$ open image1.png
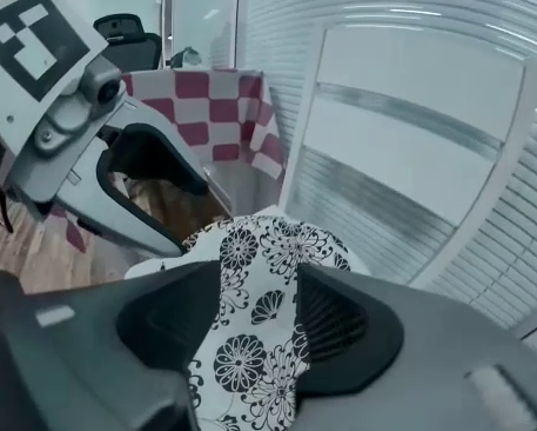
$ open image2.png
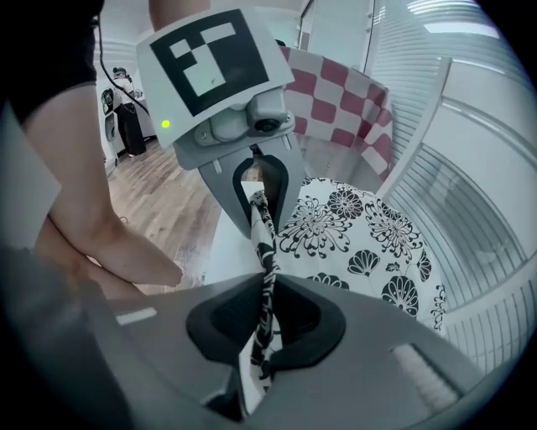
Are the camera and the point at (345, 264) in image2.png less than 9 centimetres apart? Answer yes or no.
No
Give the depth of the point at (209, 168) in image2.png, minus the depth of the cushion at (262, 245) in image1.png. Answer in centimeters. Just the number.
-28.6
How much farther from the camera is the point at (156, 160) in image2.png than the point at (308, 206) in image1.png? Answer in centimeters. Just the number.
69.9
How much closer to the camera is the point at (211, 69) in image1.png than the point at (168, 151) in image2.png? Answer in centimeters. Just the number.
112.5
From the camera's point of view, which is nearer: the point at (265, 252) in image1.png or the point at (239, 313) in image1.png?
point at (239, 313) in image1.png
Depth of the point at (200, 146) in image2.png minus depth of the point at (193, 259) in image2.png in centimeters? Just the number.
-46.6
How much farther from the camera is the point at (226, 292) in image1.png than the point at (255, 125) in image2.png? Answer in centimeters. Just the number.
23.2
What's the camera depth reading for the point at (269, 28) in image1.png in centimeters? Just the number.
33.3
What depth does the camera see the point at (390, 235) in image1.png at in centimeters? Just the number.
38.1
